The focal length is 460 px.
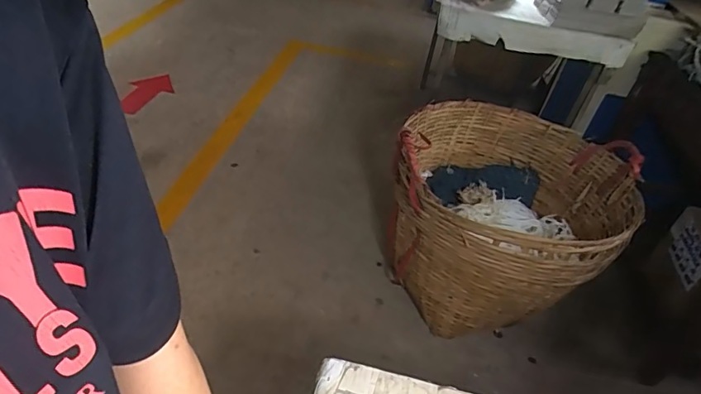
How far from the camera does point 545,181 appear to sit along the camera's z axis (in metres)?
1.78

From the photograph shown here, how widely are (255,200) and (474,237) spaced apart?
3.950 ft

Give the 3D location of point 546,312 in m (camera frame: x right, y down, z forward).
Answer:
(0.724, 0.425, 1.698)

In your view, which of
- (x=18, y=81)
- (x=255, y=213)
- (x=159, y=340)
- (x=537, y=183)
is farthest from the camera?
(x=255, y=213)

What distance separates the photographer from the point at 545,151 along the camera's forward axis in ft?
5.74

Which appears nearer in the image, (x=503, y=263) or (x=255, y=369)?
(x=503, y=263)

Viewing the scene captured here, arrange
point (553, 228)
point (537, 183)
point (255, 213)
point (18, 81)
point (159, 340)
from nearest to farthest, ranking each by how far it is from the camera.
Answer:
point (18, 81)
point (159, 340)
point (553, 228)
point (537, 183)
point (255, 213)

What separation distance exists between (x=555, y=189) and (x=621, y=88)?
19.42 inches

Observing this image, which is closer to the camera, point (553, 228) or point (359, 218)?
point (553, 228)

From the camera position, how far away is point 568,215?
1.67 metres

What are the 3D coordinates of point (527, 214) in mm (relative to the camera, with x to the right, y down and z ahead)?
(601, 60, 1560)

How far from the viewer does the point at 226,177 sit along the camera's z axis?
223.5 cm

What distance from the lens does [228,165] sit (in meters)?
2.28

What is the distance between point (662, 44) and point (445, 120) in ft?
3.00

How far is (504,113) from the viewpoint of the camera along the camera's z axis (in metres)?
1.72

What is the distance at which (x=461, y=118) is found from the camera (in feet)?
5.75

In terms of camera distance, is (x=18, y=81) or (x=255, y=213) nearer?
(x=18, y=81)

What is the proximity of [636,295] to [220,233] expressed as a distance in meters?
1.60

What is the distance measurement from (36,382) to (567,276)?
1242 mm

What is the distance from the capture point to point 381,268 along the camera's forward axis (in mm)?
1833

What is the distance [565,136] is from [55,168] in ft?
5.69

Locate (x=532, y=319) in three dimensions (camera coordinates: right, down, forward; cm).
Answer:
(67.5, 45.2, 170.5)

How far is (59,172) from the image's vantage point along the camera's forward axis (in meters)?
0.23
